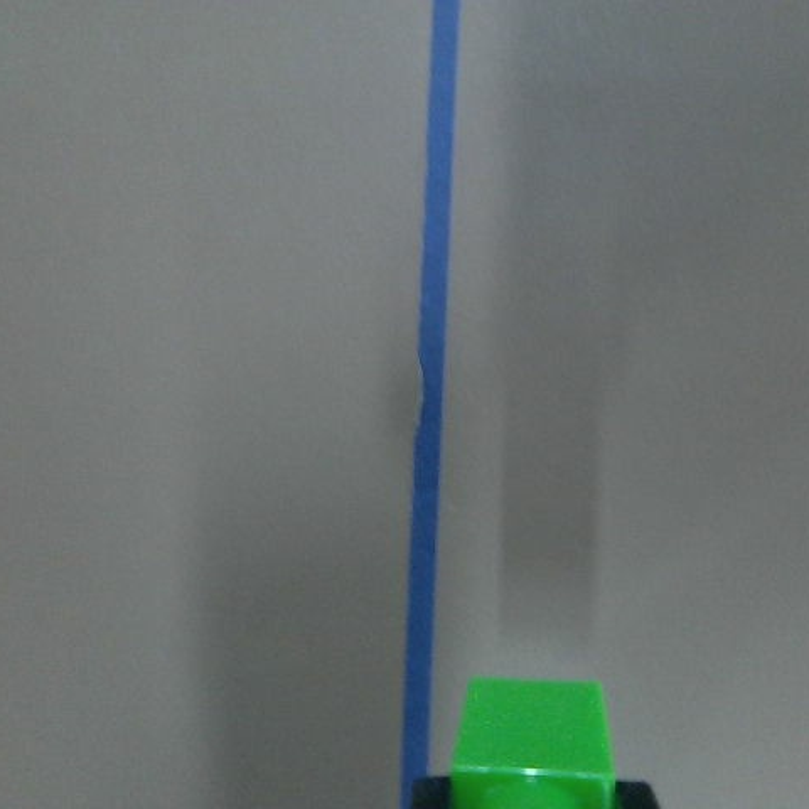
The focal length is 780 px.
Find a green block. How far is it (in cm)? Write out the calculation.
Location: (531, 749)
Edge pixels: (457, 744), (609, 744)
Size in the image = 609 - 457 = 152 px
True size ≈ 3.0 cm
Depth = focal length · true size / size in the image = 780 · 3.0 / 152 = 15.4 cm
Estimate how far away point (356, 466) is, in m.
0.289
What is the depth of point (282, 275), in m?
0.292
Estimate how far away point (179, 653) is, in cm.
29.5
